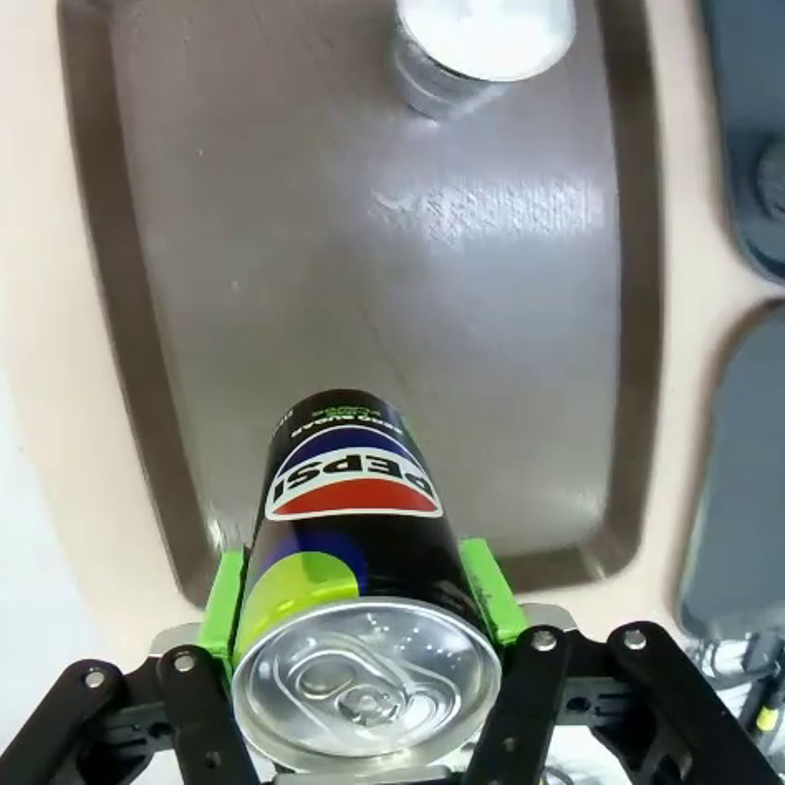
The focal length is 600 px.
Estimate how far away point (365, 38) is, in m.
0.244
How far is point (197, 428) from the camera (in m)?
0.331
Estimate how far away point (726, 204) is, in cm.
27.0
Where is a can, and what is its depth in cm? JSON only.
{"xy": [366, 661], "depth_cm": 10.3}
